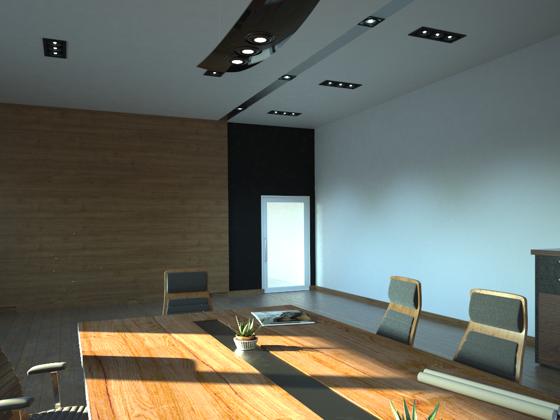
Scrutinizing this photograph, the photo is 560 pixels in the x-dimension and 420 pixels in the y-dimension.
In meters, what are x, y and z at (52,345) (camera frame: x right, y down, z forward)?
(-2.92, 1.45, 6.21)

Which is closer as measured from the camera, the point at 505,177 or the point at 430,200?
the point at 505,177

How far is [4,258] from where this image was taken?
858 centimetres

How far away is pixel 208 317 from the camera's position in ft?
12.5

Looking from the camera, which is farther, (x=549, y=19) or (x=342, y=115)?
(x=342, y=115)

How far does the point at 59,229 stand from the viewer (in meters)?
8.94

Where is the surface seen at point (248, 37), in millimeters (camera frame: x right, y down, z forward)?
(-169, -1046, 2599)

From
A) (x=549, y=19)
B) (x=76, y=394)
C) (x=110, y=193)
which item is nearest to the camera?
(x=76, y=394)

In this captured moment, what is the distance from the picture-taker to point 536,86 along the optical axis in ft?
19.5

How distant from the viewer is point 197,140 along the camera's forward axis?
997 centimetres

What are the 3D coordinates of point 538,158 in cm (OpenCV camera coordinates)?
(316, -91, 592)

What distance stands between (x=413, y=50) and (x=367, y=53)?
1.88 feet

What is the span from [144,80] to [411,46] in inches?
154

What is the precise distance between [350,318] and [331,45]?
417cm

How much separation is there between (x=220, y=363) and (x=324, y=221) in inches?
332

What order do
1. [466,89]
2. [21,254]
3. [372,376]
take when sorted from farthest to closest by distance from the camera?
[21,254] > [466,89] > [372,376]

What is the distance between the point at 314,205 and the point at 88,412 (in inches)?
371

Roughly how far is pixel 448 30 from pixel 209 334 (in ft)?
14.6

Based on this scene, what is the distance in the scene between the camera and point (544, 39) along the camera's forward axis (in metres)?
5.82

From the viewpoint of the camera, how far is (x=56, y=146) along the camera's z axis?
8.90m

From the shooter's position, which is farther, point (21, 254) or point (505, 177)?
point (21, 254)

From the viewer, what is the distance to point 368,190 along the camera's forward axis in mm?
9244

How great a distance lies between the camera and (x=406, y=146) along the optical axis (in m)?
8.21
